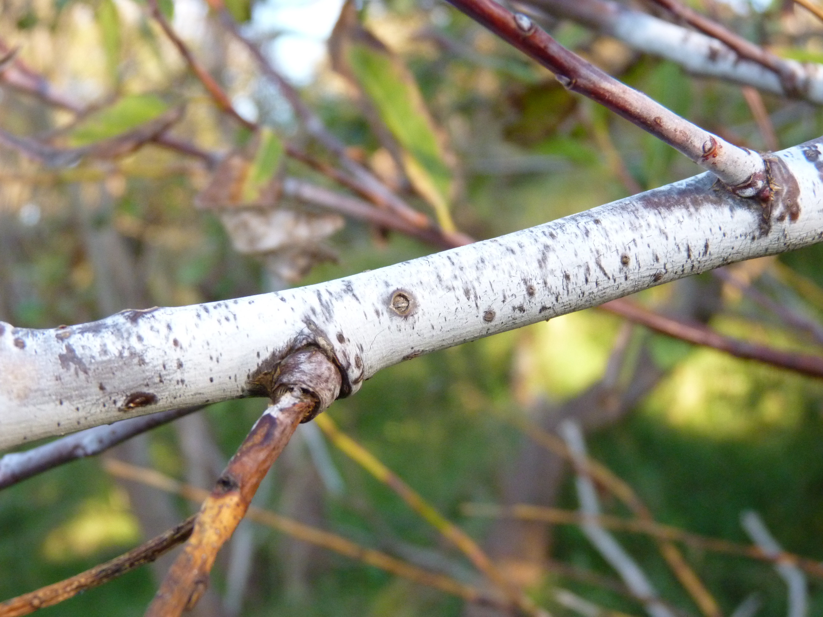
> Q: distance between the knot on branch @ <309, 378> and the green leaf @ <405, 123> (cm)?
14.5
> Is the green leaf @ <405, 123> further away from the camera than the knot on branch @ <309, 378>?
yes
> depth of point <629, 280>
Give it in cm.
17.4
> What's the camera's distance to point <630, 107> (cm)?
16.7
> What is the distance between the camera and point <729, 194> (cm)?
17.6
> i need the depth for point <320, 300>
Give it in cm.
16.7
